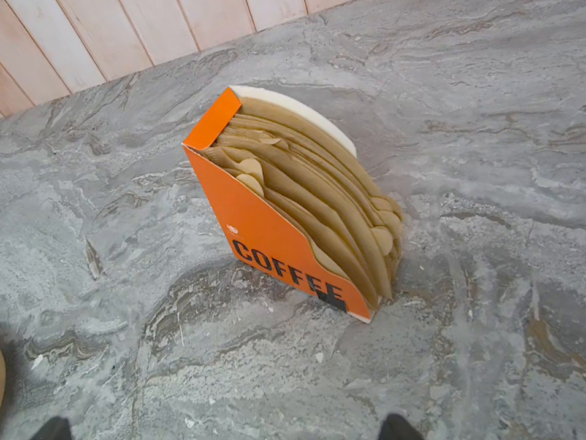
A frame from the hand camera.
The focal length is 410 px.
Comparing how far the spot at pixel column 8, row 100 and the spot at pixel column 565, row 229 are from the camera, the farther is the spot at pixel column 8, row 100.
The spot at pixel column 70, row 50 is more remote from the camera than the spot at pixel column 216, row 404 by 237 millimetres.
The camera depth at the spot at pixel column 359, row 62 is 416 millimetres.
In this photo, of the spot at pixel column 315, row 303 and the spot at pixel column 569, row 416, the one closer to the camera is the spot at pixel column 569, row 416.
From the spot at pixel column 8, row 100 to the spot at pixel column 565, row 229 it is 689 millimetres.
